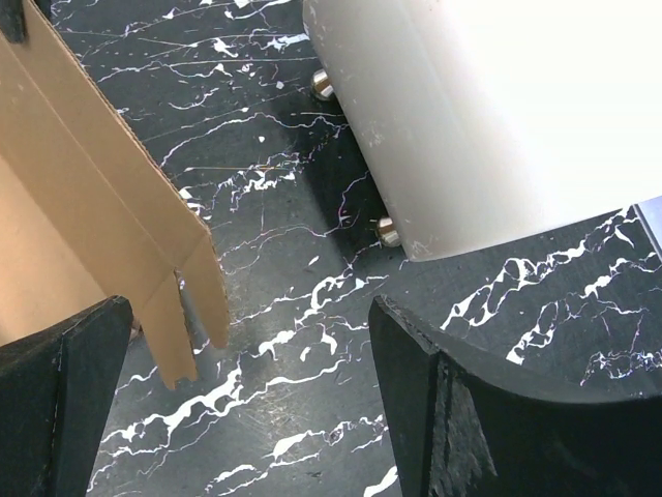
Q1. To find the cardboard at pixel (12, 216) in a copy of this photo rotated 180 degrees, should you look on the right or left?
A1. right

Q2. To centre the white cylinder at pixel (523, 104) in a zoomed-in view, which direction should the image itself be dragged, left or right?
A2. left

